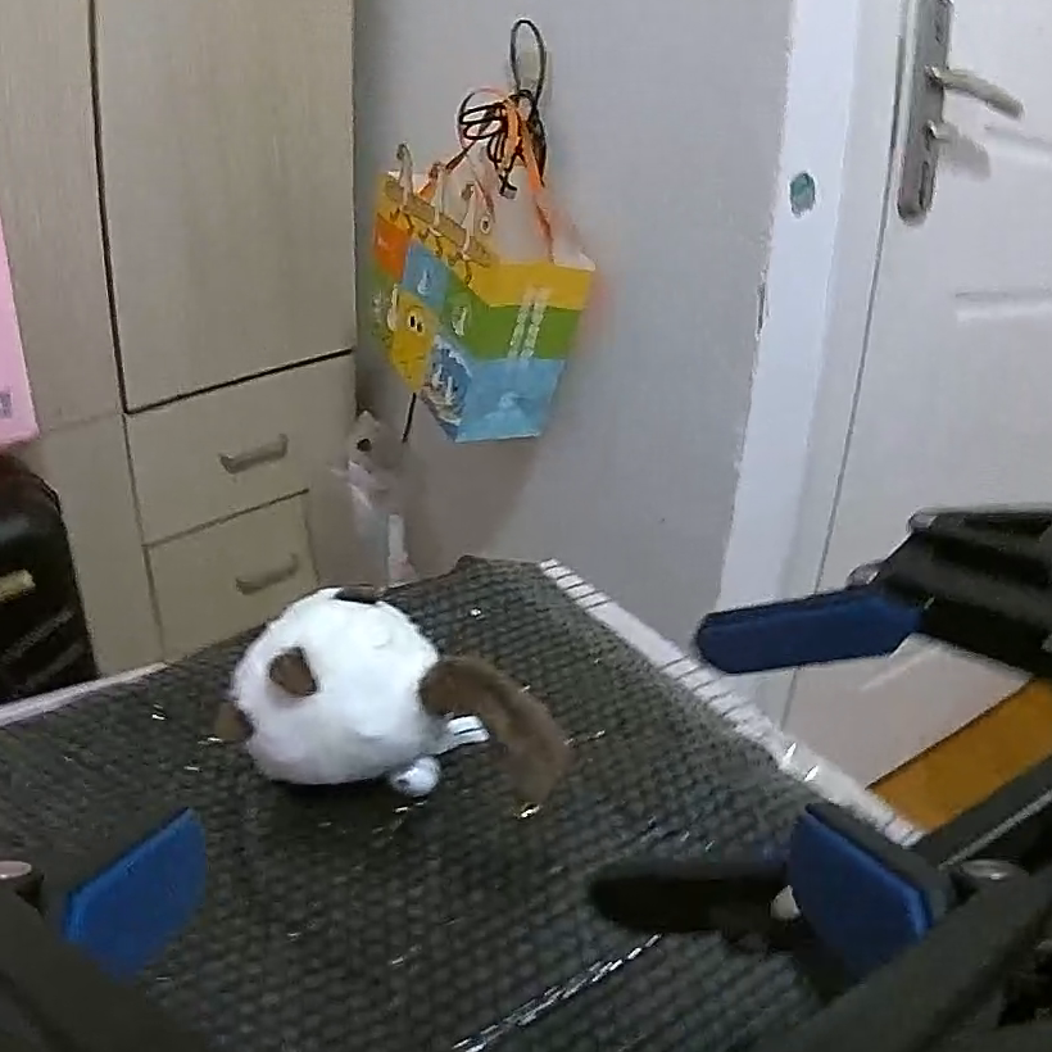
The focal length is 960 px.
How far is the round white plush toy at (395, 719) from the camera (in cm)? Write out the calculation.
Real size ≈ 6.1 cm
Endpoints: (389, 783), (407, 615)
Apparent size = √((407 − 389)² + (783 − 615)²) = 169 px
Distance = focal length × real size ÷ apparent size = 960 × 6.1 ÷ 169 = 34.7 cm
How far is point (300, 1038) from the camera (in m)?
0.266
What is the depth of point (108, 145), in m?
0.925
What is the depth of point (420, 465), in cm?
127.9
